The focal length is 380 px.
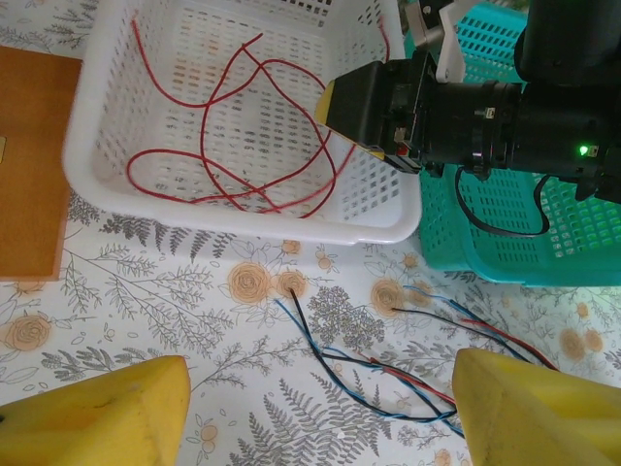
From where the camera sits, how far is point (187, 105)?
386 mm

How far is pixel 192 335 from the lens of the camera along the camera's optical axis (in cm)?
32.5

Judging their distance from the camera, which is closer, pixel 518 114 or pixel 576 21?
pixel 576 21

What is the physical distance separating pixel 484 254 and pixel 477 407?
41.9 cm

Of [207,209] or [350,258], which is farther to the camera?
[350,258]

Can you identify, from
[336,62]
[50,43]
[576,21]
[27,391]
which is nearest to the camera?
[576,21]

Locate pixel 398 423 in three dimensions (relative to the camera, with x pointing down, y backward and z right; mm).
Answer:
(182, -359, 81)

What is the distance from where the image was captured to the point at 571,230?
47.3 cm

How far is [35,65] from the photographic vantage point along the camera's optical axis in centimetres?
33.9

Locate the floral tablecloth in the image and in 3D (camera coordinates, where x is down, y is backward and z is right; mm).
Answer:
(147, 302), at (59, -321, -143)

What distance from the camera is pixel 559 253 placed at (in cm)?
48.0

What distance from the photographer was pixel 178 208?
0.829ft

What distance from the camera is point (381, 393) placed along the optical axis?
363 millimetres

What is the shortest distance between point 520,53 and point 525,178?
36.3 centimetres

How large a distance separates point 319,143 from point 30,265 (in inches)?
11.58

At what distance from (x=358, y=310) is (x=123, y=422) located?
1.087 ft

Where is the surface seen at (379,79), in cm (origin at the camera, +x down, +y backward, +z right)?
(-10.7, -26.0, 4.6)

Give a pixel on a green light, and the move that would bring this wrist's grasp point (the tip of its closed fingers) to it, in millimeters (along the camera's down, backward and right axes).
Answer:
(582, 149), offset (-81, -116, 149)

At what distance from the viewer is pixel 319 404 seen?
34.1 centimetres
